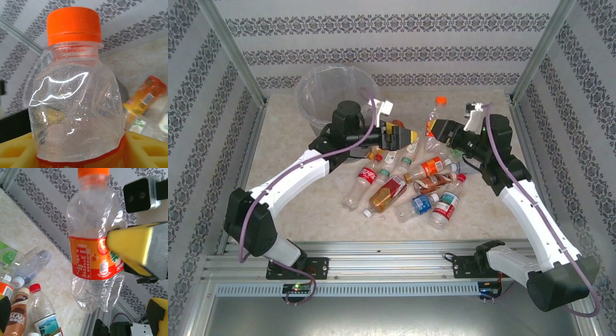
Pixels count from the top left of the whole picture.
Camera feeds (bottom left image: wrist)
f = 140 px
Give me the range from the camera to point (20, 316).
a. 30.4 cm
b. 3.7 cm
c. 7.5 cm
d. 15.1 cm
a
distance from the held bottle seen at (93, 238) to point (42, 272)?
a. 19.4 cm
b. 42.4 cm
b
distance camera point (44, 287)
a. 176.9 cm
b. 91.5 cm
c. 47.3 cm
c
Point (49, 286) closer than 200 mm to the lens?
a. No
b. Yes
a
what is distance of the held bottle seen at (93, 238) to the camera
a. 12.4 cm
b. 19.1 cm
a
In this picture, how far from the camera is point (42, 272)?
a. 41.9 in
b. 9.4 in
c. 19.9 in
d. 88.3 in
c
